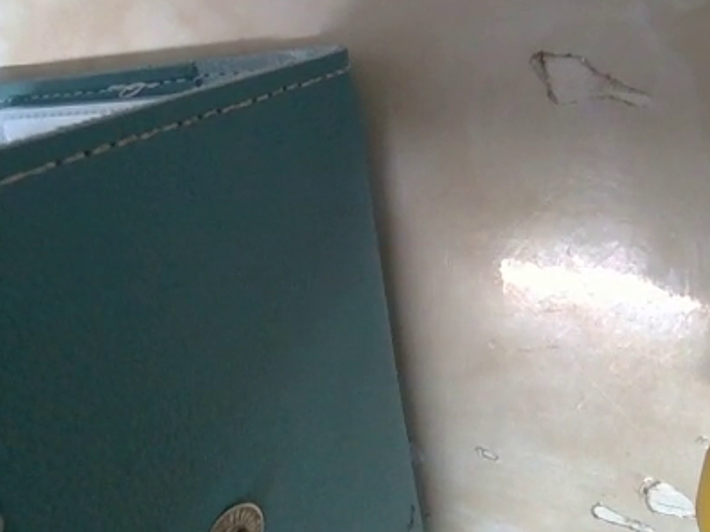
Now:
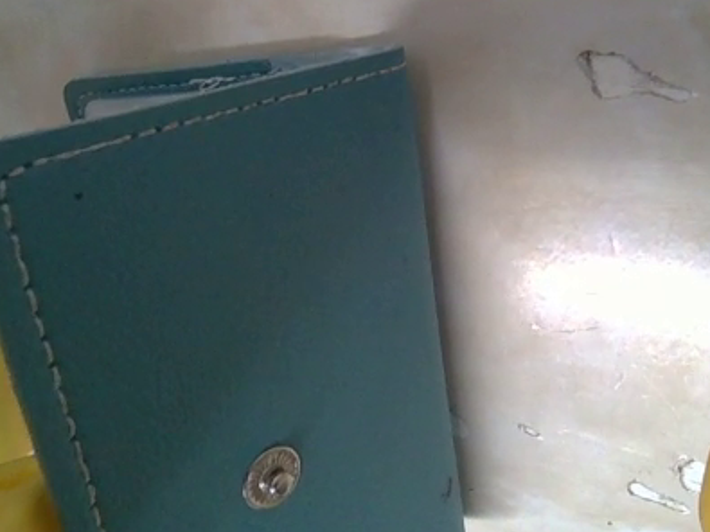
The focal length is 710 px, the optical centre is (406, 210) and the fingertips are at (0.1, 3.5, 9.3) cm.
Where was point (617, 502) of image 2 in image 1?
[581, 525]
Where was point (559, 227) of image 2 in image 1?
[515, 242]
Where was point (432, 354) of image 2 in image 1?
[390, 384]
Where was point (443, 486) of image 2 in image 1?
[406, 517]
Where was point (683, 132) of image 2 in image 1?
[644, 139]
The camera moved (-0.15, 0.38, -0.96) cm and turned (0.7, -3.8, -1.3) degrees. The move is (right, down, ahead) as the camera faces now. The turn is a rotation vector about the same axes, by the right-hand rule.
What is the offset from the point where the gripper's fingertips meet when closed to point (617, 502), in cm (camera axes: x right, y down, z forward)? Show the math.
Match in image 1: (581, 525)
Lens distortion: small
Without the rotation = (581, 525) rotated by (-0.7, 3.8, 1.3) degrees = (625, 546)
Shift in y = 546 - 502 = 44 px
Pixels from centre = 546 - 210 = 336 px
Depth = (focal length × move down - pixels from centre × move ahead) / shift = (710 × 0.38 - 336 × (-0.96)) / 44 = (269.8 - (-322.56)) / 44 = 592.36 / 44 = 13.5 cm
Right of the camera = (x - centre x) × depth / focal length = (617 - 406) × 13.5 / 710 = 4.0 cm
Down from the camera = (y - centre y) × depth / focal length = (502 - 210) × 13.5 / 710 = 5.6 cm
Offset = (right, down, depth) - fingertips = (4.0, 5.6, 13.5) - (0.1, 3.5, 9.3) = (3.9, 2.1, 4.2) cm
Between the fingers? no
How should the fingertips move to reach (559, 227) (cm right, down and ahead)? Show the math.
Match in image 1: (515, 242)
Lens distortion: small
Without the rotation = (515, 242) rotated by (-0.7, 3.8, 1.3) degrees = (563, 254)
Shift in y = 254 - 227 = 27 px
Pixels from centre = 254 - 210 = 44 px
Depth = (focal length × move down - pixels from centre × move ahead) / shift = (710 × 0.38 - 44 × (-0.96)) / 27 = (269.8 - (-42.24)) / 27 = 312.04 / 27 = 11.6 cm
Right of the camera = (x - centre x) × depth / focal length = (559 - 406) × 11.6 / 710 = 2.5 cm
Down from the camera = (y - centre y) × depth / focal length = (227 - 210) × 11.6 / 710 = 0.3 cm
Offset = (right, down, depth) - fingertips = (2.5, 0.3, 11.6) - (0.1, 3.5, 9.3) = (2.4, -3.2, 2.3) cm
Between the fingers? no
